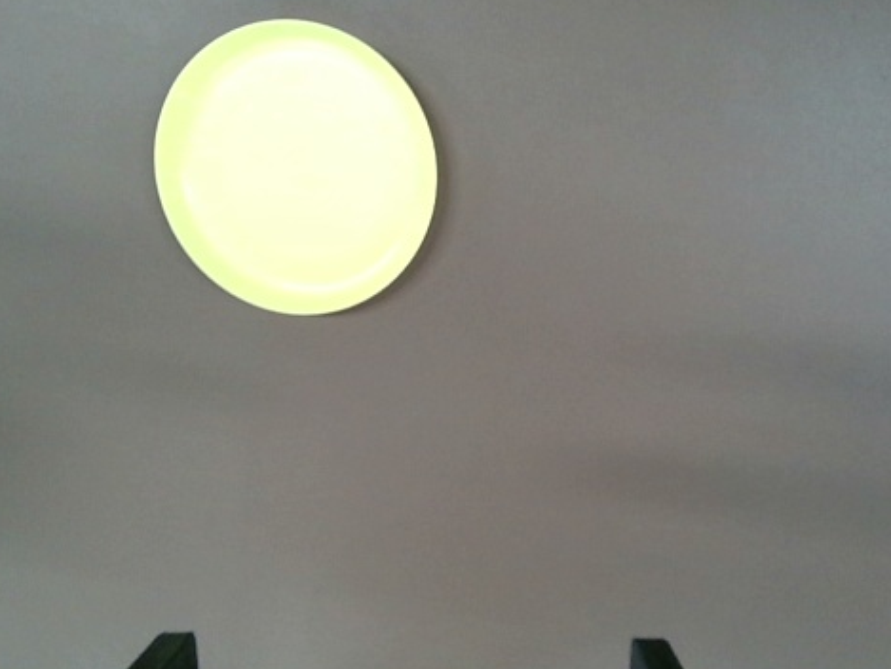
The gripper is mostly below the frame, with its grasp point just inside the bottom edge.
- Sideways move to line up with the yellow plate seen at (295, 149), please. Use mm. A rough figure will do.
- left by 101 mm
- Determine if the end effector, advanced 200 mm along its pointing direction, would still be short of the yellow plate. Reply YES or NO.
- YES
